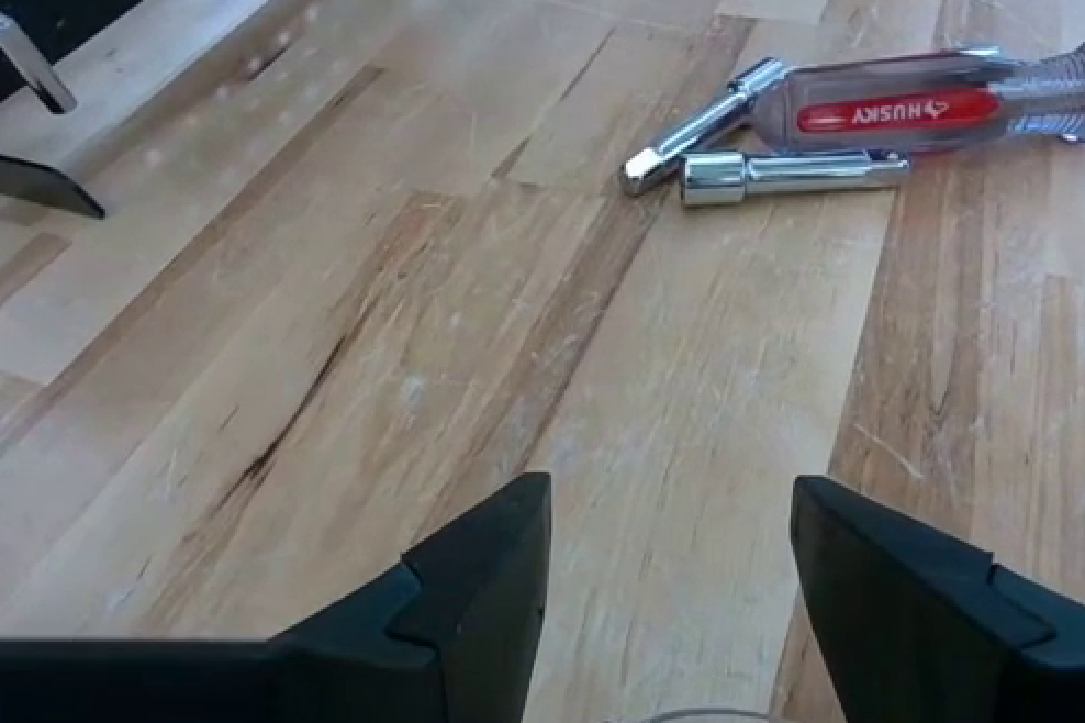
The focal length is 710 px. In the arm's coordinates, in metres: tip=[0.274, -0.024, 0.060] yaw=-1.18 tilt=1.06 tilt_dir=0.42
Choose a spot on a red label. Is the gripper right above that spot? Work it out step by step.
Red label: pixel (958, 106)
Going straight down, the gripper lands at: (668, 641)
Error right in the picture ≈ 0.096 m
Error up in the picture ≈ 0.146 m
Picture right, in the arm's axes = (cos(yaw), sin(yaw)) = (cos(-1.18), sin(-1.18)) = (0.381, -0.925)
Picture up, in the arm's axes = (-sin(yaw), cos(yaw)) = (0.925, 0.381)
Move = error right × picture right + error up × picture up = 0.096 × (0.381, -0.925) + 0.146 × (0.925, 0.381) = (0.172, -0.033) m
Goal = tip + move = (0.274, -0.024) + (0.172, -0.033) = (0.446, -0.057) m
Distance to move = √(0.172² + (-0.033)²) = 0.175 m
Lined up (within 0.02 m)? 0.175 ≥ 0.02, so no
